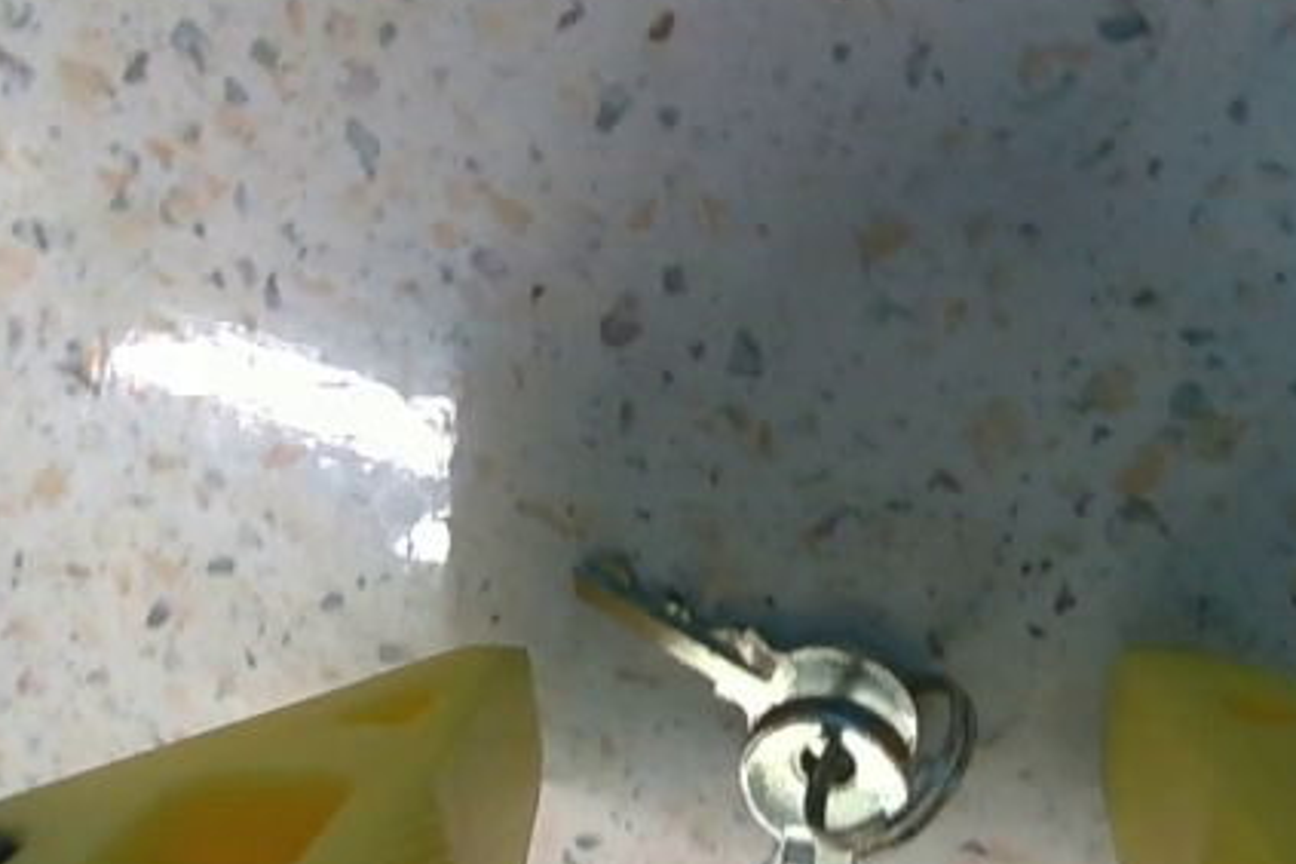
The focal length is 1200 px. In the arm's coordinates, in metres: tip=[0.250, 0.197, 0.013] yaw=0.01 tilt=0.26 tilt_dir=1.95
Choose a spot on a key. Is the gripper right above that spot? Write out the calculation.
Key: pixel (697, 638)
Where the gripper would land: (822, 684)
Gap right in the picture ≈ -0.010 m
Gap up in the picture ≈ 0.003 m
Picture right, in the arm's axes = (cos(yaw), sin(yaw)) = (cos(0.01), sin(0.01)) = (1.000, 0.010)
Picture up, in the arm's axes = (-sin(yaw), cos(yaw)) = (-0.010, 1.000)
Move = gap right * picture right + gap up * picture up = -0.010 * (1.000, 0.010) + 0.003 * (-0.010, 1.000) = (-0.010, 0.003) m
New position = tip + move = (0.250, 0.197) + (-0.010, 0.003) = (0.240, 0.200) m
Distance to move = sqrt((-0.010)^2 + 0.003^2) = 0.010 m
Lined up (within 0.02 m)? 0.010 < 0.02, so yes
